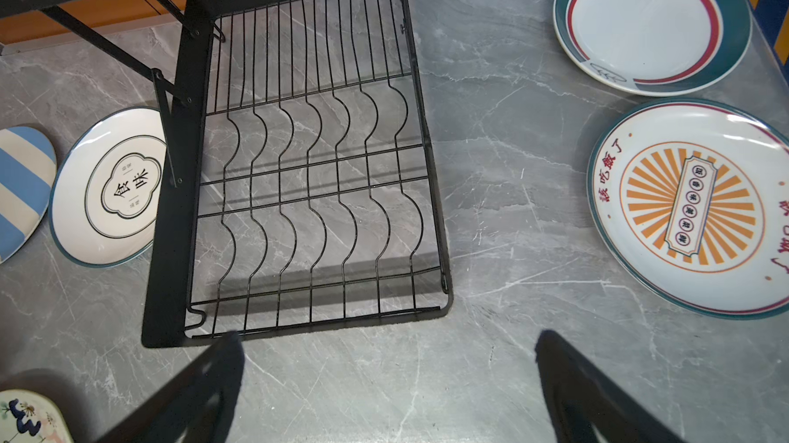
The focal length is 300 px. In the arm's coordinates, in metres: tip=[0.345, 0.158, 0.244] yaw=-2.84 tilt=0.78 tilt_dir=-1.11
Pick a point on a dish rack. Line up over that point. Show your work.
Dish rack: pixel (300, 241)
Where the gripper would land: (425, 300)
Offset right in the picture ≈ -0.144 m
Offset up in the picture ≈ 0.059 m
Picture right, in the arm's axes = (cos(yaw), sin(yaw)) = (cos(-2.84), sin(-2.84)) = (-0.955, -0.297)
Picture up, in the arm's axes = (-sin(yaw), cos(yaw)) = (0.297, -0.955)
Move = offset right × picture right + offset up × picture up = -0.144 × (-0.955, -0.297) + 0.059 × (0.297, -0.955) = (0.155, -0.014) m
Target = tip + move = (0.345, 0.158) + (0.155, -0.014) = (0.500, 0.144) m
Length of the move = √(0.155² + (-0.014)²) = 0.156 m
Lined up already (within 0.02 m)? 0.156 ≥ 0.02, so no
